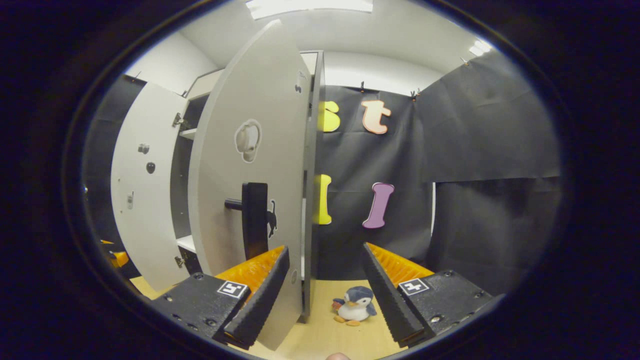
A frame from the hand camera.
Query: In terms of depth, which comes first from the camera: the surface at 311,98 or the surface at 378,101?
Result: The surface at 311,98
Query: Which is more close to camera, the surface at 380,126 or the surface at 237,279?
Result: The surface at 237,279
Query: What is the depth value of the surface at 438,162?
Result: 25.4 inches
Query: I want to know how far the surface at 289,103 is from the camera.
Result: 10.4 inches
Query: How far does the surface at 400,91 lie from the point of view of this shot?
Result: 33.9 inches
